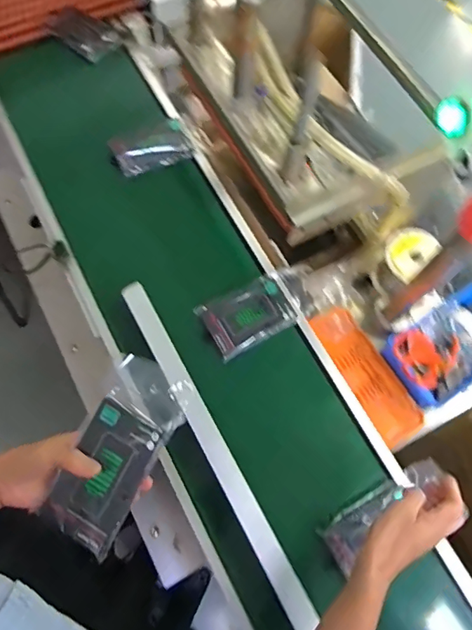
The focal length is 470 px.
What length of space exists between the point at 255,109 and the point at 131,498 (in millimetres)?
504

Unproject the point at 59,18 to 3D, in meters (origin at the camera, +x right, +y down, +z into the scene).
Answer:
(-0.364, -0.611, 0.965)

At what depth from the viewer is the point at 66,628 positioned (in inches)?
15.55

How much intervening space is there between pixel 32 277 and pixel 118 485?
0.493 metres

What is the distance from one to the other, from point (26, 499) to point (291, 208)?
43.7cm

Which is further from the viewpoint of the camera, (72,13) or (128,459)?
(72,13)

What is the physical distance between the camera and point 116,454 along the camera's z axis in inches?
18.85

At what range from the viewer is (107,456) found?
0.478 m

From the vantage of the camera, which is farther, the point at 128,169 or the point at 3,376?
the point at 3,376

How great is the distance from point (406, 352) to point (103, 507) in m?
0.515

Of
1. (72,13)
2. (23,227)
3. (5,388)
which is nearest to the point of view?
(23,227)

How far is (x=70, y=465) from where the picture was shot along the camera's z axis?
1.500 ft

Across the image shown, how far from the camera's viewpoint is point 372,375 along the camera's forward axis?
0.801m

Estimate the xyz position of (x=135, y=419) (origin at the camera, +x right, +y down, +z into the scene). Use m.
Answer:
(-0.103, 0.107, 0.482)

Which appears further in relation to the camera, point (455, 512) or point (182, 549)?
point (182, 549)

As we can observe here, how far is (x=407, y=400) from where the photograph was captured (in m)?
0.788

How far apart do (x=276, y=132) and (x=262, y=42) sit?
12.8 centimetres

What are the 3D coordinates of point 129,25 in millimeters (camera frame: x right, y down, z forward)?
(-218, -589, 958)

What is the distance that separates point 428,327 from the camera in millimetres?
805

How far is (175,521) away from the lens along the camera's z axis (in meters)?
0.702

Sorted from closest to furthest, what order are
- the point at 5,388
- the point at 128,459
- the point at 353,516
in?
the point at 128,459 < the point at 353,516 < the point at 5,388

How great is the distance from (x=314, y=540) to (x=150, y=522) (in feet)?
0.787

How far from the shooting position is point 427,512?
0.504 m
